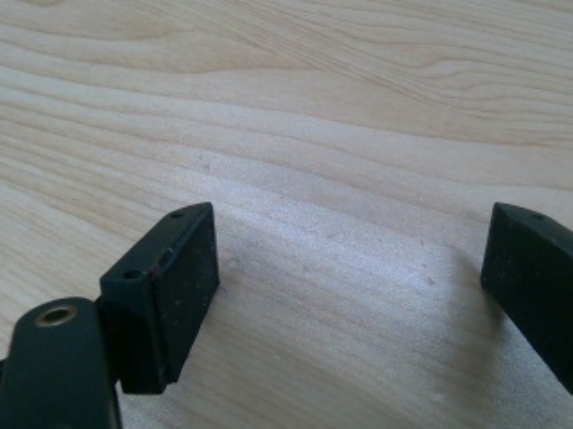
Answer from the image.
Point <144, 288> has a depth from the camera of 6 cm.
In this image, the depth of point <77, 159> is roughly 13 cm.
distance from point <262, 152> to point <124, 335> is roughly 7 cm
